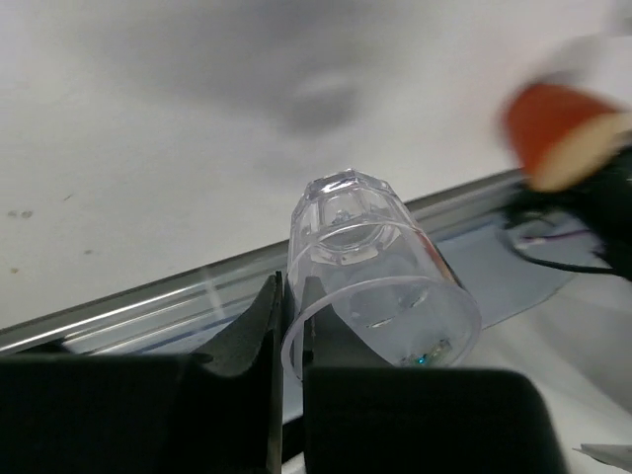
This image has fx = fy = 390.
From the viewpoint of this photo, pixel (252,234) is 25.3 centimeters away.
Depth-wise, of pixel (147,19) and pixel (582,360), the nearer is pixel (147,19).
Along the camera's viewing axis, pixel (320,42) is 16.7 centimeters out.
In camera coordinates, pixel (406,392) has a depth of 3.1 centimeters.
